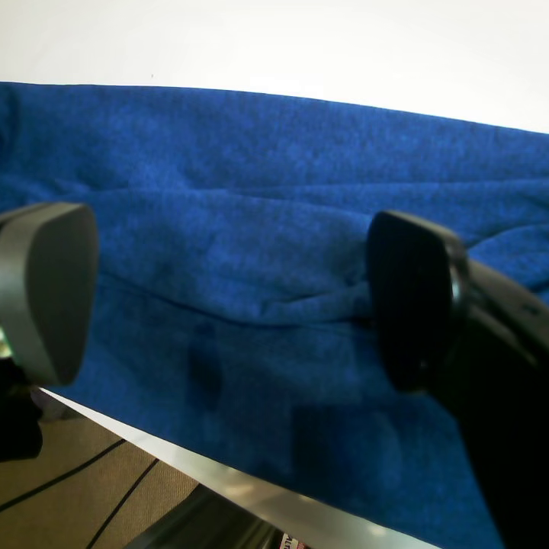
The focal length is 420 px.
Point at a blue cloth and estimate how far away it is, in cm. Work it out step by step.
Location: (234, 181)
Opposite edges: (280, 484), (341, 104)
Apparent span = sqrt((341 - 280)**2 + (484 - 104)**2) = 385 px
Actual span ~ 21.1 cm
Depth = focal length * actual span / apparent span = 420 * 21.1 / 385 = 23.0 cm
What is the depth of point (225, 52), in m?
0.265
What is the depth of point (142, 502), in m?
1.092
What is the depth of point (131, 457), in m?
1.111
